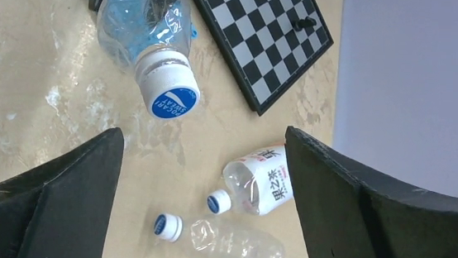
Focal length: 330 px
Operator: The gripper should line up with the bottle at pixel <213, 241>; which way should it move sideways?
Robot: Right.
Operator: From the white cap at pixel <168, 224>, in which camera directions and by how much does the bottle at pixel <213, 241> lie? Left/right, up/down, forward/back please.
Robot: Right by 5.5 cm, down by 2.9 cm, forward by 2.1 cm.
